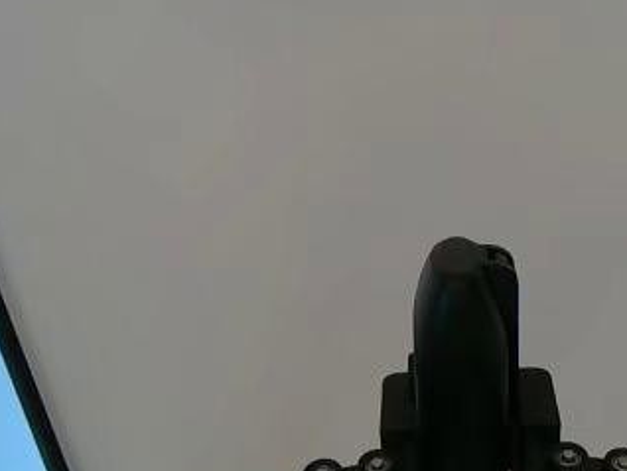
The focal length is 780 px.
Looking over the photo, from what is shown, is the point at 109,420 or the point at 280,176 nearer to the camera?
the point at 280,176

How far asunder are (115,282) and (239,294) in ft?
0.550

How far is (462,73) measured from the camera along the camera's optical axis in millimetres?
519

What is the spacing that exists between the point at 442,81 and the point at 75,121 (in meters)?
0.394

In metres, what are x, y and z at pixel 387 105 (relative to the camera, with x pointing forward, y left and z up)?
(0.563, -0.054, 0.095)

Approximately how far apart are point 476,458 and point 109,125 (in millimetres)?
650

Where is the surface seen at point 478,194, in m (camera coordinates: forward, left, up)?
(0.530, -0.115, 0.029)

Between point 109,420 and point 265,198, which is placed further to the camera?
point 109,420

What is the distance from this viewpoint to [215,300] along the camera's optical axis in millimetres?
730

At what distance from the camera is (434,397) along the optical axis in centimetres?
15.2

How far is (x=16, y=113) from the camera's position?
82.3cm

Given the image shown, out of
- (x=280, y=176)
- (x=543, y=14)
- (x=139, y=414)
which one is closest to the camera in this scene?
(x=543, y=14)

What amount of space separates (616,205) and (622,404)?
0.468 ft

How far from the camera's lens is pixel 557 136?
485mm

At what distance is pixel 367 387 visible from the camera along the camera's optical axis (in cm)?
64.9

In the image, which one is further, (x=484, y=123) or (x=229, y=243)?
(x=229, y=243)

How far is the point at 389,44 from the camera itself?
54.9cm

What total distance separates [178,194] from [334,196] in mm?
173

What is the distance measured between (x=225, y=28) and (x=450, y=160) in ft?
0.723

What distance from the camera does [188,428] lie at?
2.677 ft

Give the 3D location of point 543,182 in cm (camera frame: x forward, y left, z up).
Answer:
(49.7, -15.1, 3.5)

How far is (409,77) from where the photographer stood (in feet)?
1.791

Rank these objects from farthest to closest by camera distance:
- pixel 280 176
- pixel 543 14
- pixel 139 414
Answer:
pixel 139 414, pixel 280 176, pixel 543 14
